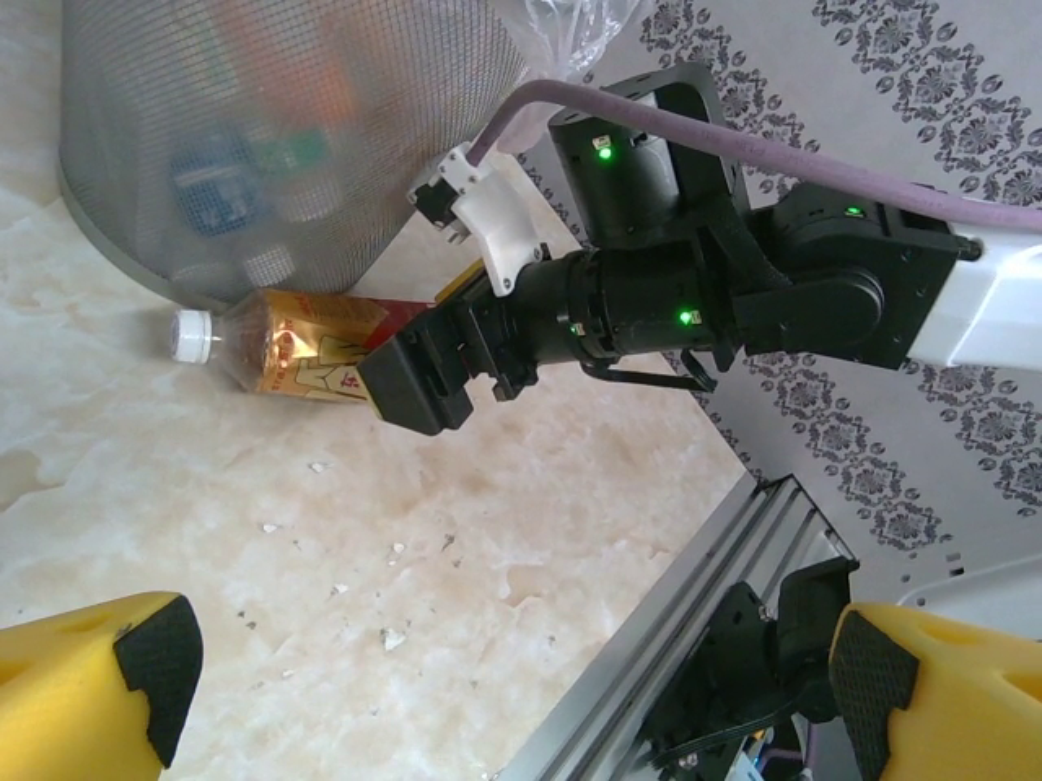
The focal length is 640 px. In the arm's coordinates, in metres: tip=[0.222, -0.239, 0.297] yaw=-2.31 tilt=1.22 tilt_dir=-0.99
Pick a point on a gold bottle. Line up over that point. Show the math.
Gold bottle: at (310, 342)
Where the gripper would land: below the image
Error right in the image ≈ 0.001 m
Error up in the image ≈ 0.229 m
Image right, in the arm's axes = (cos(yaw), sin(yaw)) = (cos(-2.31), sin(-2.31)) = (-0.674, -0.739)
Image up, in the arm's axes = (-sin(yaw), cos(yaw)) = (0.739, -0.674)
Move = error right × image right + error up × image up = 0.001 × (-0.674, -0.739) + 0.229 × (0.739, -0.674) = (0.169, -0.155) m
Goal = tip + move = (0.222, -0.239) + (0.169, -0.155) = (0.391, -0.394) m
Distance to move = √(0.169² + (-0.155)²) = 0.229 m
Lined up before moving (within 0.02 m)? 0.229 ≥ 0.02, so no
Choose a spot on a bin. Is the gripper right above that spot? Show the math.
Bin: at (277, 145)
Where the gripper would land: below the image
Error right in the image ≈ -0.057 m
Error up in the image ≈ 0.260 m
Image right, in the arm's axes = (cos(yaw), sin(yaw)) = (cos(-2.31), sin(-2.31)) = (-0.674, -0.739)
Image up, in the arm's axes = (-sin(yaw), cos(yaw)) = (0.739, -0.674)
Move = error right × image right + error up × image up = -0.057 × (-0.674, -0.739) + 0.260 × (0.739, -0.674) = (0.231, -0.133) m
Goal = tip + move = (0.222, -0.239) + (0.231, -0.133) = (0.453, -0.372) m
Distance to move = √(0.231² + (-0.133)²) = 0.267 m
Lined up (within 0.02 m)? 0.267 ≥ 0.02, so no
